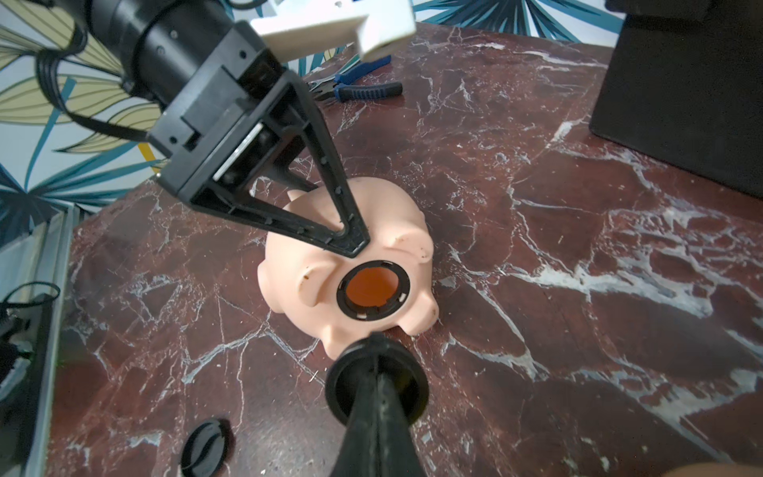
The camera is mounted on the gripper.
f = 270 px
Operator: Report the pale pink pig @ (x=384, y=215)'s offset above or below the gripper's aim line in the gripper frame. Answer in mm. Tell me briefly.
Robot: Go 30 mm up.
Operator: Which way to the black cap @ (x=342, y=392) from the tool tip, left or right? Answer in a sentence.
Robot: With the gripper as reference, the black cap @ (x=342, y=392) sits to the left.
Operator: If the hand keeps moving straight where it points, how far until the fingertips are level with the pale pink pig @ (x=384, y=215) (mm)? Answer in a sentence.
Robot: Counting only the direction the gripper points, the pale pink pig @ (x=384, y=215) is ahead of the jaw tips by 75 mm.
